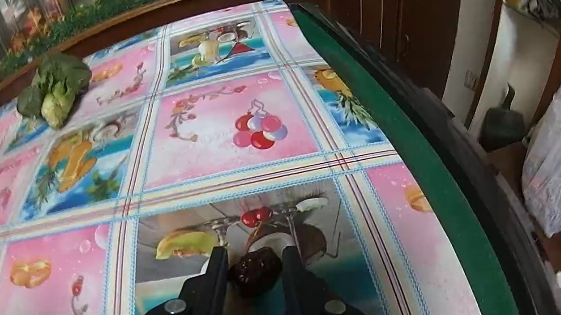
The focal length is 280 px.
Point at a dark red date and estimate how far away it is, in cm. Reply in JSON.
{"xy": [256, 272], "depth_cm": 11.8}
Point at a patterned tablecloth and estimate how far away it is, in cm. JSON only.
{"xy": [210, 142], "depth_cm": 19.9}
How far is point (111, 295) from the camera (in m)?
0.132
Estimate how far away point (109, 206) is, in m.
0.174
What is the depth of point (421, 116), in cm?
17.2
